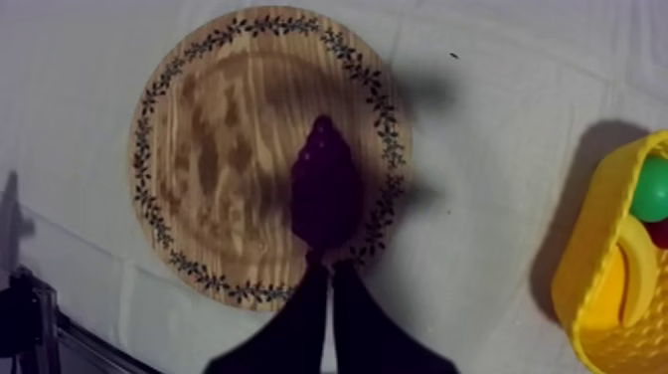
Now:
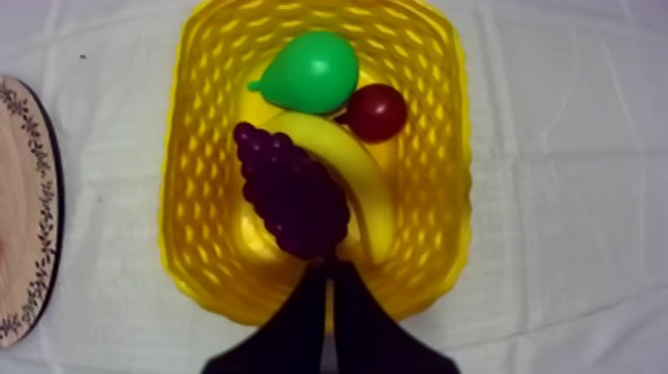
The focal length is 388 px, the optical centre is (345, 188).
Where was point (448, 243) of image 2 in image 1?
out of view
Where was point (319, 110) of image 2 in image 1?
[648, 220]
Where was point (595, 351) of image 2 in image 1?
out of view
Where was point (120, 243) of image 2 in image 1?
[458, 256]
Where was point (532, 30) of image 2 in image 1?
out of view
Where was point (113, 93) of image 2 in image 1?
[487, 113]
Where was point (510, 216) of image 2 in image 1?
out of view
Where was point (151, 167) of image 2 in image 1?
[508, 201]
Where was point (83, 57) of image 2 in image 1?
[453, 56]
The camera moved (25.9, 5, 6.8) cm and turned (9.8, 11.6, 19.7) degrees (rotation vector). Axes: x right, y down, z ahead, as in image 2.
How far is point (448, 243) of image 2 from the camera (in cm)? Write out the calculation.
In image 1: out of view, so can't triangulate
Estimated depth ~ 23.3 cm
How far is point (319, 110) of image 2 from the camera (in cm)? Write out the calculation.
In image 1: (648, 220)
Lens distortion: too large to triangulate
Estimated depth ~ 28.4 cm
